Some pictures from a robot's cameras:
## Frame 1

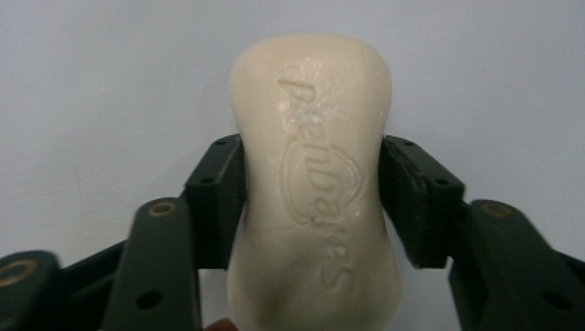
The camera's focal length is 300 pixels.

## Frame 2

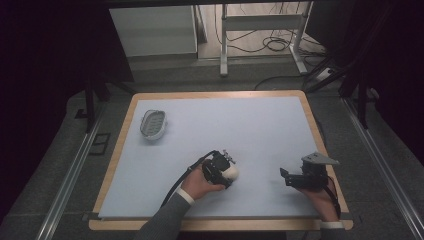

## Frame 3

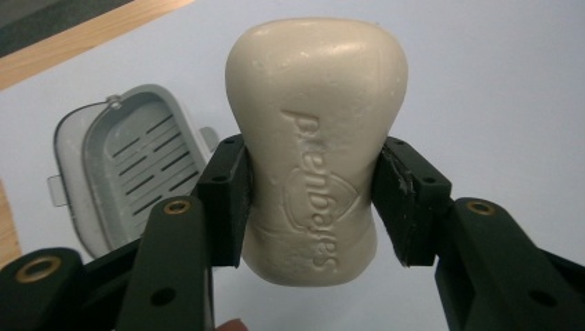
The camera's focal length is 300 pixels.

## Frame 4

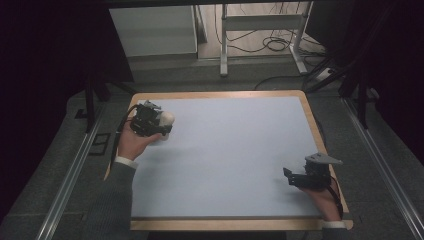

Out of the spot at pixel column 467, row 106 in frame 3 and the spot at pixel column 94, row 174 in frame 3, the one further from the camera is the spot at pixel column 467, row 106 in frame 3.
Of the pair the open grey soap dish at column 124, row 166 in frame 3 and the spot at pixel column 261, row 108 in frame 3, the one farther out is the open grey soap dish at column 124, row 166 in frame 3.
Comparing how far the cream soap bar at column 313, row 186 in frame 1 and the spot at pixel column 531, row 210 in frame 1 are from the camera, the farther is the spot at pixel column 531, row 210 in frame 1.
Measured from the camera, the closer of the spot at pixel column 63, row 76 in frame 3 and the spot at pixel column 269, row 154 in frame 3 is the spot at pixel column 269, row 154 in frame 3.
